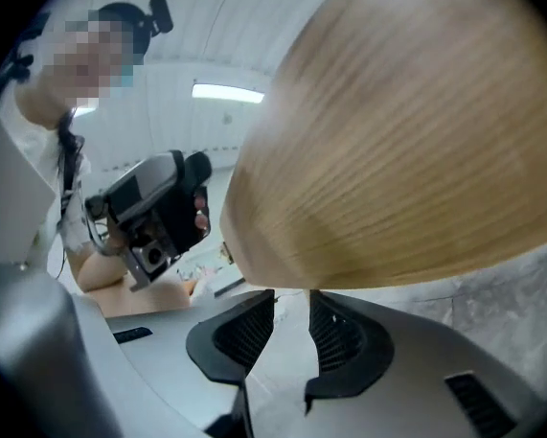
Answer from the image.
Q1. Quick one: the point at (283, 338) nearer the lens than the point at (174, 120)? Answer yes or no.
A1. yes

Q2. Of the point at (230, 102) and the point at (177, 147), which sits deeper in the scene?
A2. That would be the point at (177, 147).

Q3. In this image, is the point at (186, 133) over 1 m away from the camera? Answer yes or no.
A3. yes

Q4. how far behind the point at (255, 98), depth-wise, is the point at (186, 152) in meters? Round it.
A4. Around 0.8 m, I think.

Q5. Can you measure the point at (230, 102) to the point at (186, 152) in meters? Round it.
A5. 1.4 m or so.

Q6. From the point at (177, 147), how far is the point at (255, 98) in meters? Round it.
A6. 1.7 m

